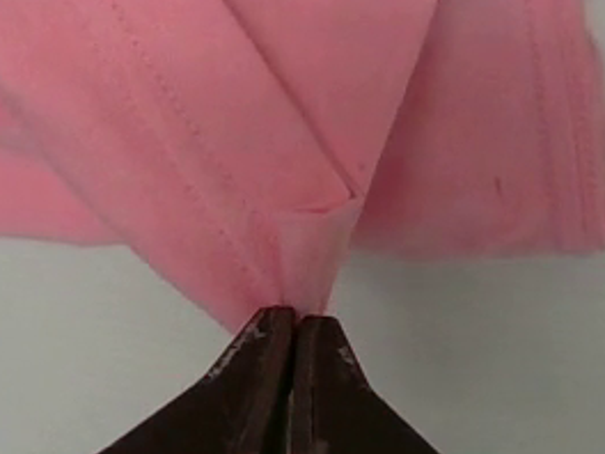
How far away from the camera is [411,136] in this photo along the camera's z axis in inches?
8.16

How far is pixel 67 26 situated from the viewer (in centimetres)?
19.7

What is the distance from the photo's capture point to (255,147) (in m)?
0.199

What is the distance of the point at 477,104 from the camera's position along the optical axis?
7.99 inches

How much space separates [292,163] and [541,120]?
0.057 m

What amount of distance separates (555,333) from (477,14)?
84 mm

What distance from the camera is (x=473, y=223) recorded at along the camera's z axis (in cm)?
21.4

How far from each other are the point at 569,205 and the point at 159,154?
3.74 inches

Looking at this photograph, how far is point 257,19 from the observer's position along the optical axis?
0.198 metres

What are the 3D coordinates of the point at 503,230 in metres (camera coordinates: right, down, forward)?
(0.048, 0.001, 0.214)

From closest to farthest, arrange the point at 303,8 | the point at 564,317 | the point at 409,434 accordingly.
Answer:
the point at 409,434
the point at 303,8
the point at 564,317

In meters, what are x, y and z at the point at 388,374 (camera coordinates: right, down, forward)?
(0.023, 0.039, 0.237)

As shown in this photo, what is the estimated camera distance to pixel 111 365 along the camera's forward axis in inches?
9.73

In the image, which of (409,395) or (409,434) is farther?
(409,395)

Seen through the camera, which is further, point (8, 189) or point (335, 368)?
point (8, 189)

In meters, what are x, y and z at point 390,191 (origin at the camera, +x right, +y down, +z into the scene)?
(0.021, -0.008, 0.213)

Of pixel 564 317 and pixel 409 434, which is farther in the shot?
pixel 564 317

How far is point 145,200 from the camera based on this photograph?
198mm

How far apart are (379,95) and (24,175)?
0.296 feet

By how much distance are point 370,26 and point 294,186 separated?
39mm

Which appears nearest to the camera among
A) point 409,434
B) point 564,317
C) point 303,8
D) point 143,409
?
point 409,434

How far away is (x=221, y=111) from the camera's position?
0.198 metres

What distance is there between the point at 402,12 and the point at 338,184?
4.0 centimetres
